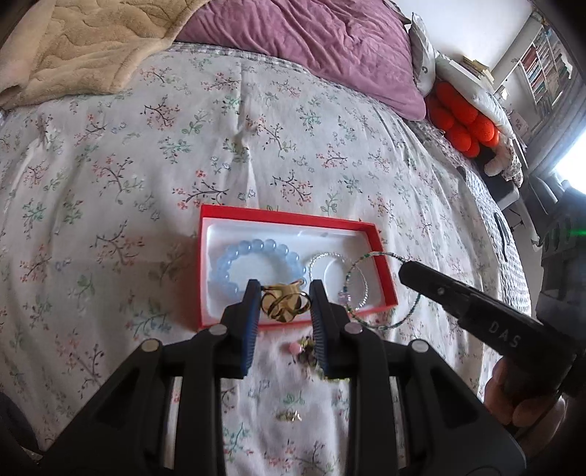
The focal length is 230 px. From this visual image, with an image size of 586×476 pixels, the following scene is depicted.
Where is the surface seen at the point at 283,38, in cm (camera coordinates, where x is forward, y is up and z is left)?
(39.2, 45.7, 0.1)

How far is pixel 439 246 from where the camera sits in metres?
0.358

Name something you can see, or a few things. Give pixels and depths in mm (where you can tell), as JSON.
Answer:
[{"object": "red box", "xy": [286, 215], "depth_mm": 193}, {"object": "pale blue bead bracelet", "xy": [252, 262]}, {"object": "thin silver bracelet", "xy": [325, 271]}, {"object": "gold ornament", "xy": [283, 308], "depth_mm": 114}, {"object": "thin green beaded bracelet", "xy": [370, 289]}]

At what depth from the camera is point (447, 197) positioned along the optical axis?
45.1 centimetres

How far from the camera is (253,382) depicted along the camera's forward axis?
16.2 cm

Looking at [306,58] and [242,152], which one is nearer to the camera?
[242,152]

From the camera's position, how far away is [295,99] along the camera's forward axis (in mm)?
328

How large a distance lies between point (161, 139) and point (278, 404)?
320 mm

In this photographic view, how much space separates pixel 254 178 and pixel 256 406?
0.789 feet

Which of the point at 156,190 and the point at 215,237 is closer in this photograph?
the point at 215,237

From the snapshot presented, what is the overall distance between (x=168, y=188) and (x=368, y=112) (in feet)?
1.410

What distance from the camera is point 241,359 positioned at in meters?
0.068

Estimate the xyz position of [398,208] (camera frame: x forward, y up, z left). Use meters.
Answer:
(0.347, 0.038, -0.196)

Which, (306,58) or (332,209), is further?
(306,58)

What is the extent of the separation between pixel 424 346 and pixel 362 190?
0.290 metres

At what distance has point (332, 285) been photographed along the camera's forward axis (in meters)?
0.202

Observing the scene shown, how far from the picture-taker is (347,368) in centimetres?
6.4

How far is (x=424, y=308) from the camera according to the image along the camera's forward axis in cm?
26.9
